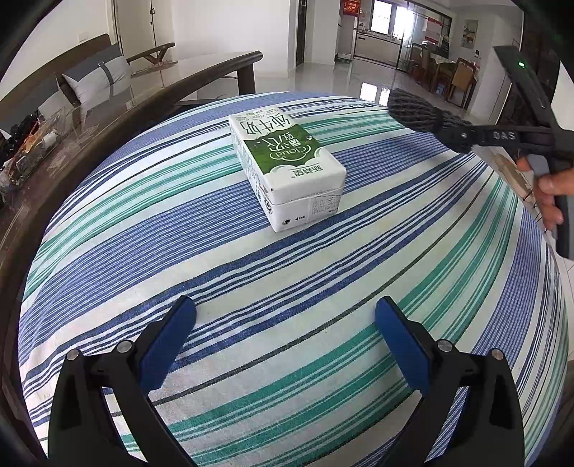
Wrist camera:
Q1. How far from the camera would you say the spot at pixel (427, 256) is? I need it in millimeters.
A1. about 134 mm

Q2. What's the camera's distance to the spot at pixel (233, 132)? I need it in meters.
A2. about 0.164 m

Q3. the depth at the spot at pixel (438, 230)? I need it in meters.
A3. about 0.148 m

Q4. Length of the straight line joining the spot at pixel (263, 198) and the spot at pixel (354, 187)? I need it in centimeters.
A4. about 7.9 cm

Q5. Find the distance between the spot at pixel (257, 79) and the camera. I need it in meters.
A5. about 1.870 m

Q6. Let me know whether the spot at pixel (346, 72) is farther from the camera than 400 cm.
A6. no

